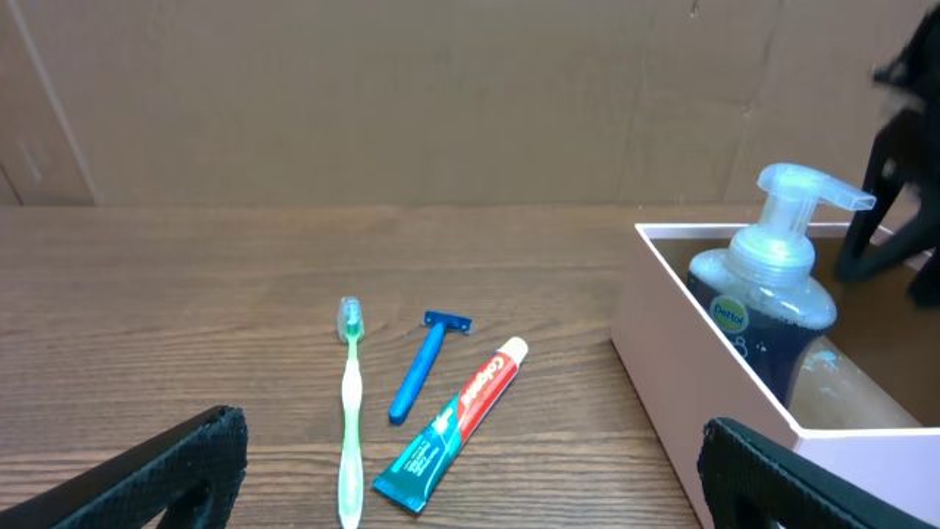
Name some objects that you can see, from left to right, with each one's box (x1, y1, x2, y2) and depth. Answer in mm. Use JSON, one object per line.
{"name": "green toothbrush", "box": [338, 297, 364, 529], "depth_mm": 373}
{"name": "toothpaste tube", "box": [373, 337, 527, 514], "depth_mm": 265}
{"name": "blue razor", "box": [389, 312, 471, 425], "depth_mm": 391}
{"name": "white box", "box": [612, 223, 940, 528], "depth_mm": 264}
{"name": "soap pump bottle", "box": [687, 163, 875, 406], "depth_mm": 256}

